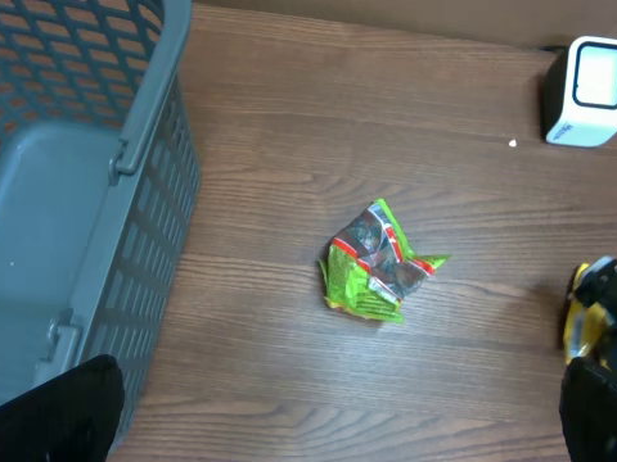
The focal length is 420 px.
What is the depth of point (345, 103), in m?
0.589
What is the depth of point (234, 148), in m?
0.556
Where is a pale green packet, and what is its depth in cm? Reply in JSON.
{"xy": [375, 271], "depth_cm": 48.2}
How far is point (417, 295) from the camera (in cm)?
52.1
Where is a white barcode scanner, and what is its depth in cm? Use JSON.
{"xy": [586, 87], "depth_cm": 54.5}
